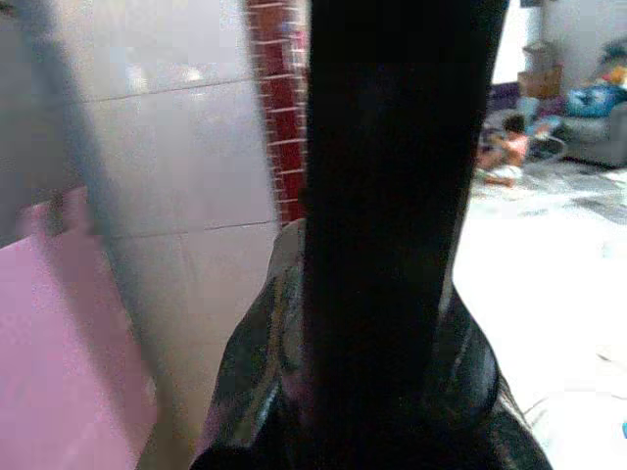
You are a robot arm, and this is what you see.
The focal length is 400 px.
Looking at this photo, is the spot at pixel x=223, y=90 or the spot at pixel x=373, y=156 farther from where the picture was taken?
spot at pixel x=223, y=90

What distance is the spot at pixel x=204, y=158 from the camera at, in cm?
66.7

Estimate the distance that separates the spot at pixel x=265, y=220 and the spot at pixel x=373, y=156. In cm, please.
64.2

